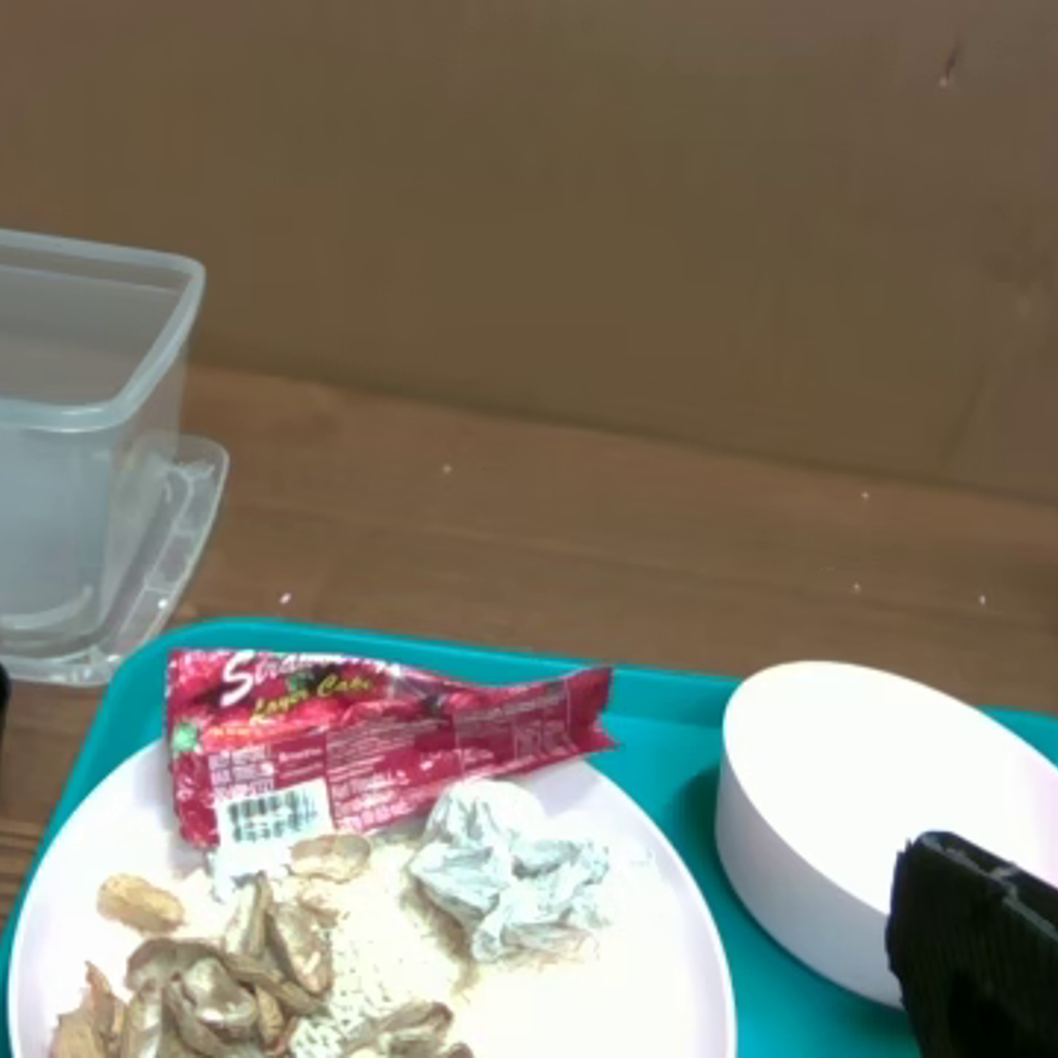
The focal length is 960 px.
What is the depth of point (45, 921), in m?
0.244
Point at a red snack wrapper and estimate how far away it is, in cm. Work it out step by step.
Position in the image: (324, 739)
Edge pixels: (168, 749), (609, 749)
Apparent size = 609 − 168 = 441 px
True size ≈ 13.5 cm
Depth = focal length × true size / apparent size = 960 × 13.5 / 441 = 29.4 cm
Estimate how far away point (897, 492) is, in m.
0.610
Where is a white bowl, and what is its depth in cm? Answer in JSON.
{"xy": [871, 762], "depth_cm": 34.9}
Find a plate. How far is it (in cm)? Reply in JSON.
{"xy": [116, 839], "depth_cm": 27.3}
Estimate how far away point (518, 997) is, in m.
0.253
